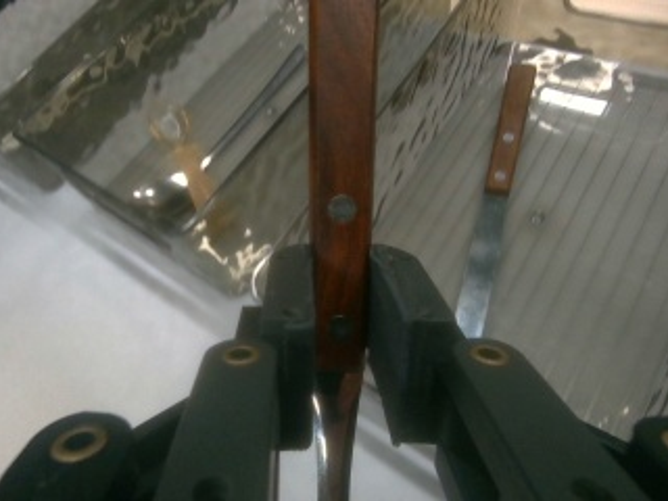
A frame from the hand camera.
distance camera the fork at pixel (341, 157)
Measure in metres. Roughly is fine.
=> ~0.08 metres.
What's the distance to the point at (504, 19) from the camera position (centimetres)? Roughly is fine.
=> ~31 centimetres.
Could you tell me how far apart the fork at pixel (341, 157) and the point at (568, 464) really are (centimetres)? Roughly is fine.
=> ~6 centimetres.
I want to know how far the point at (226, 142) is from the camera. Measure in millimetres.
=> ~322 millimetres.
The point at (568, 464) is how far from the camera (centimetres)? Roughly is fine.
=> ~5 centimetres.
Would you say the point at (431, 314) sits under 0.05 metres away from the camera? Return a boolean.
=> False
